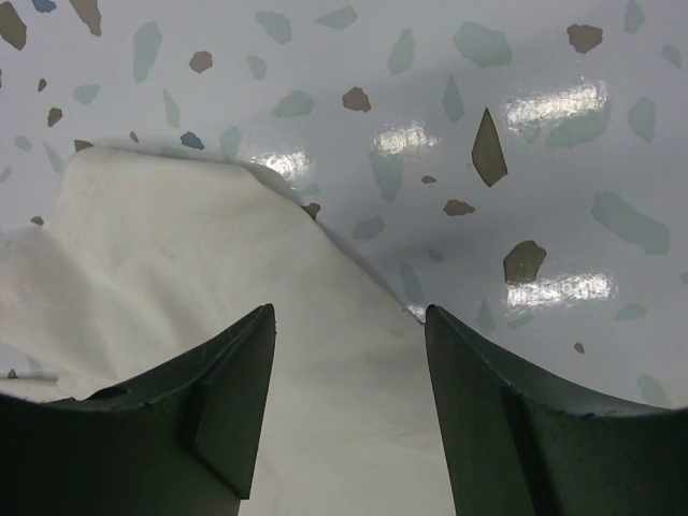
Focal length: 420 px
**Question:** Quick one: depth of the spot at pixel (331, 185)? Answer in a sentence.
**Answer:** The distance from the camera to the spot at pixel (331, 185) is 6.8 inches.

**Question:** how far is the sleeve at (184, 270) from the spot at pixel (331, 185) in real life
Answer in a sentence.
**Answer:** The estimated distance from the sleeve at (184, 270) to the spot at pixel (331, 185) is 3.3 inches.

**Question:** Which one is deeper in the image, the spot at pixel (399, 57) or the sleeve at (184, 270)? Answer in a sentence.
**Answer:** Between the sleeve at (184, 270) and the spot at pixel (399, 57), the greater distance from the camera belongs to the sleeve at (184, 270).

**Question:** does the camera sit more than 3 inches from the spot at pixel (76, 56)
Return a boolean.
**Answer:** True

